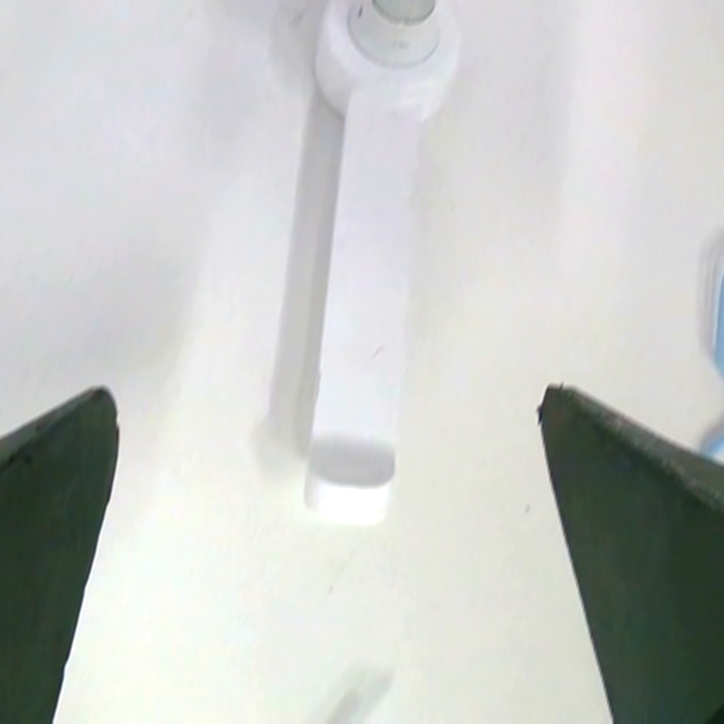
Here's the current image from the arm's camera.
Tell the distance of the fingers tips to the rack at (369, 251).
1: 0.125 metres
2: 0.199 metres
1
